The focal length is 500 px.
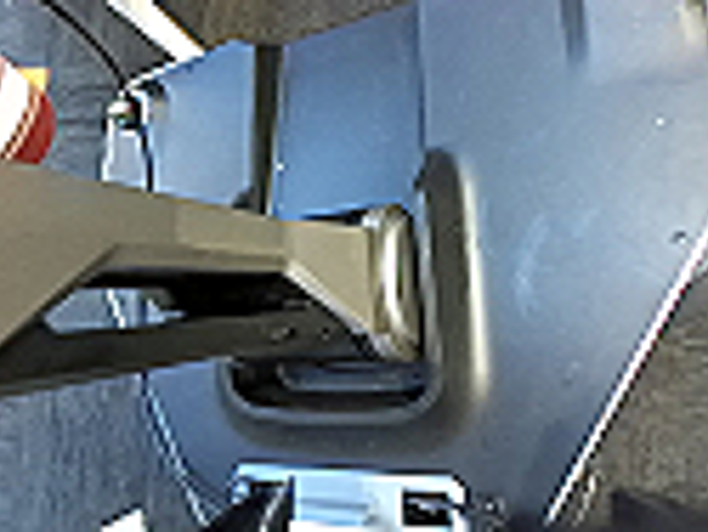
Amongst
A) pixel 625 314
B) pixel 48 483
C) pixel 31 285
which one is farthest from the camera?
pixel 48 483

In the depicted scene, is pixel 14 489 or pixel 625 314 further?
pixel 14 489

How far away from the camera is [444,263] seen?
0.409 m

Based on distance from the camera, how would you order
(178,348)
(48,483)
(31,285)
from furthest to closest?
(48,483) → (178,348) → (31,285)

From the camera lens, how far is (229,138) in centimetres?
55.2

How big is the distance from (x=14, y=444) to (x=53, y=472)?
15.5cm

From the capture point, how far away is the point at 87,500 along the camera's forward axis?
1.064 metres

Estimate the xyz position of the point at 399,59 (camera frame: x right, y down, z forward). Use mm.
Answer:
(47, -212, 508)

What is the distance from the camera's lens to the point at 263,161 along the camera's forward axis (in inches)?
21.55

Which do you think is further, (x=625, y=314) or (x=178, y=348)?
(x=625, y=314)

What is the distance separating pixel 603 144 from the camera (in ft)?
1.256

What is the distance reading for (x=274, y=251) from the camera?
28.1 cm

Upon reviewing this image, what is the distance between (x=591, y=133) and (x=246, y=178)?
0.338m

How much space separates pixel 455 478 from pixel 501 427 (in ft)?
0.184

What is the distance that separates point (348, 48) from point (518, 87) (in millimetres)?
208

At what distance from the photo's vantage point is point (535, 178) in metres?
0.402

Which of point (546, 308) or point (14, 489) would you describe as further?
point (14, 489)

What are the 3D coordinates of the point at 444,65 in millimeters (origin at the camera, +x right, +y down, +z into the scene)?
(83, -184, 452)

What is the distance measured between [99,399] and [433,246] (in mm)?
930

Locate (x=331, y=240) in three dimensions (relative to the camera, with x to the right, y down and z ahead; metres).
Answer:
(-0.015, -0.017, 0.325)

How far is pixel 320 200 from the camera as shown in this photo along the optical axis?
523 mm

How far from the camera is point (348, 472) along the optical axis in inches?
16.91

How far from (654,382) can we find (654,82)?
0.394 meters
